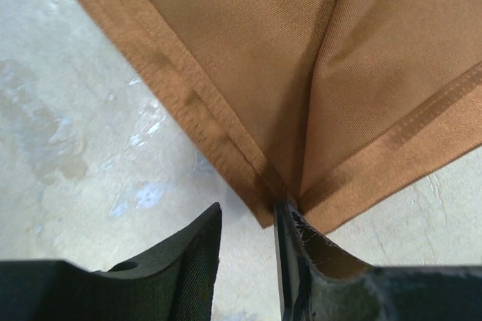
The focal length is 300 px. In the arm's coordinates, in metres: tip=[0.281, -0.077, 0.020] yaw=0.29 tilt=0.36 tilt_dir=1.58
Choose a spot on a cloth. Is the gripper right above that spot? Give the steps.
Cloth: at (332, 88)
Where the gripper would land: (252, 207)
Error right in the image ≈ 0.034 m
Error up in the image ≈ 0.059 m
Image right, in the arm's axes = (cos(yaw), sin(yaw)) = (cos(0.29), sin(0.29)) = (0.958, 0.286)
Image up, in the arm's axes = (-sin(yaw), cos(yaw)) = (-0.286, 0.958)
Move = error right × image right + error up × image up = 0.034 × (0.958, 0.286) + 0.059 × (-0.286, 0.958) = (0.016, 0.066) m
New position = tip + move = (0.281, -0.077) + (0.016, 0.066) = (0.297, -0.011) m
Distance to move = √(0.016² + 0.066²) = 0.068 m
Lined up (within 0.02 m)? 0.068 ≥ 0.02, so no
